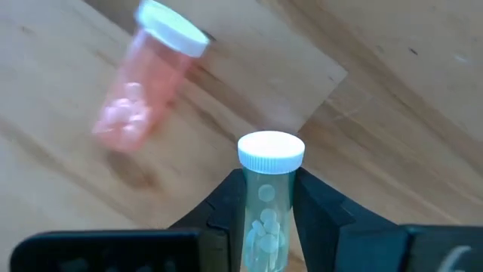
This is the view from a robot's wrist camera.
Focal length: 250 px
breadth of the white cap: 2.4 cm.
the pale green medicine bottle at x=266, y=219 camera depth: 9.2 cm.
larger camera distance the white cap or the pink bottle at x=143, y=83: The pink bottle.
